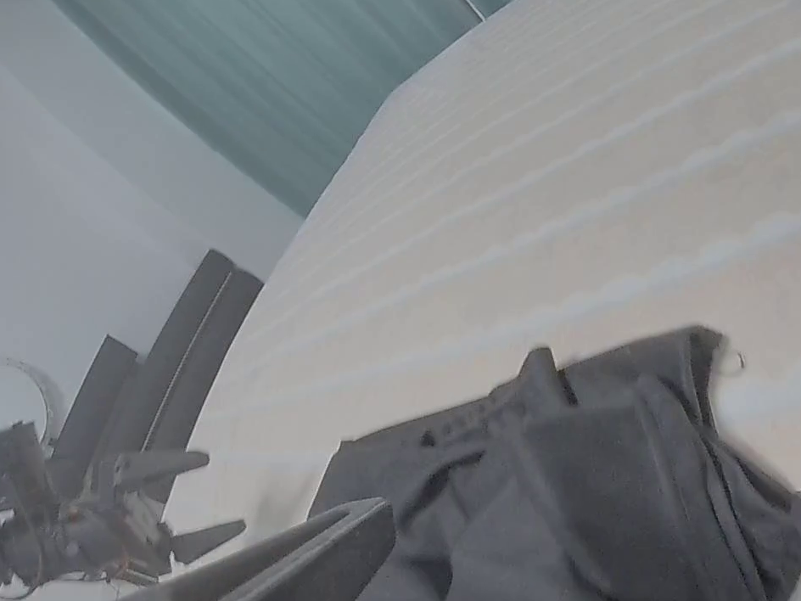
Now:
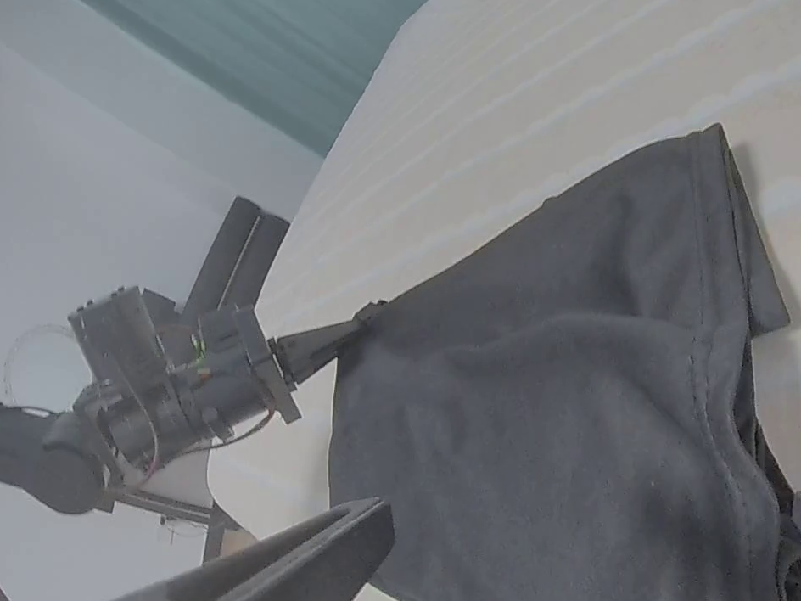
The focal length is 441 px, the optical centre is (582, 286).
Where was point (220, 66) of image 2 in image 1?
[206, 115]
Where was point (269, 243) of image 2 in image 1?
[238, 304]
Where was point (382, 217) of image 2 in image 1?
[351, 314]
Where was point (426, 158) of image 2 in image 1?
[401, 254]
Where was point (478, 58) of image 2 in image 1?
[462, 147]
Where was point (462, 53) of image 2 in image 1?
[447, 137]
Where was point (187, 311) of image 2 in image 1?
[149, 364]
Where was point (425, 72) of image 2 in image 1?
[408, 152]
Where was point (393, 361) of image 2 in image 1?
hidden
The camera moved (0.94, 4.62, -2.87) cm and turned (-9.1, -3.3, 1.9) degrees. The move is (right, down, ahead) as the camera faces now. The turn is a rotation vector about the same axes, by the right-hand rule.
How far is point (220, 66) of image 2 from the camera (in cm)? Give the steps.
Same point in image 1: (206, 115)
Lens distortion: too large to triangulate
Depth ≈ 169.9 cm
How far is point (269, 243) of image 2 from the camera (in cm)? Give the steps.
Same point in image 1: (238, 304)
Lens distortion: too large to triangulate
Depth ≈ 201.8 cm
